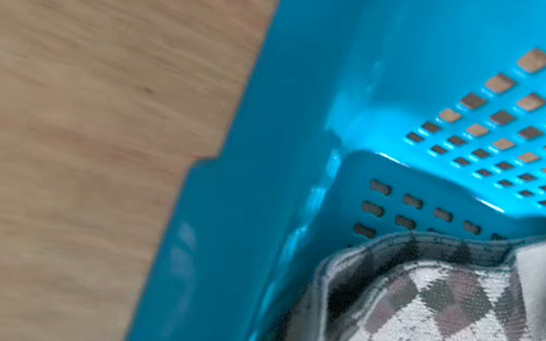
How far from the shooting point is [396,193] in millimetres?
177

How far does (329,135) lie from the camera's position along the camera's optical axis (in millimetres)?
111

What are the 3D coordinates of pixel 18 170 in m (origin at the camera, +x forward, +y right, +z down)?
(0.177, -0.080, 0.002)

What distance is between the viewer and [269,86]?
0.094m

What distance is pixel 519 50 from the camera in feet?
0.331

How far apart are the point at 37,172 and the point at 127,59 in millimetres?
46

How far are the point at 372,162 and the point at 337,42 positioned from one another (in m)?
0.090

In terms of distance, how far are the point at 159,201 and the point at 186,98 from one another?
0.036 meters

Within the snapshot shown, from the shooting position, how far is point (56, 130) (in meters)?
0.178

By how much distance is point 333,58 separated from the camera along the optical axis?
0.092 meters

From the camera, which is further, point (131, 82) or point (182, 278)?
point (131, 82)

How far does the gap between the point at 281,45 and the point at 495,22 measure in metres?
0.049

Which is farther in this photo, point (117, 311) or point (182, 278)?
point (117, 311)

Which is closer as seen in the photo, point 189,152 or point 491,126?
point 491,126

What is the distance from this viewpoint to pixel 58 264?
178 mm

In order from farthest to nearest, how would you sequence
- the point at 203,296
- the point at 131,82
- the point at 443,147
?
the point at 131,82 → the point at 443,147 → the point at 203,296

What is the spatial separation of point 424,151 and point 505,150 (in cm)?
3.2

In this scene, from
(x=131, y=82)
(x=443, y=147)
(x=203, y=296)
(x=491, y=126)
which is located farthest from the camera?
(x=131, y=82)

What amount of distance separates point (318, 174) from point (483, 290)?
9.5 cm

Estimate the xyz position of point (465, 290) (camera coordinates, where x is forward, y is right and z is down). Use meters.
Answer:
(0.164, 0.077, 0.045)

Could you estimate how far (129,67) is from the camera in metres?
0.179

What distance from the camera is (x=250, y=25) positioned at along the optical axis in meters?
0.181

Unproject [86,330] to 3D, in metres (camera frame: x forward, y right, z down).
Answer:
(0.179, -0.064, 0.055)
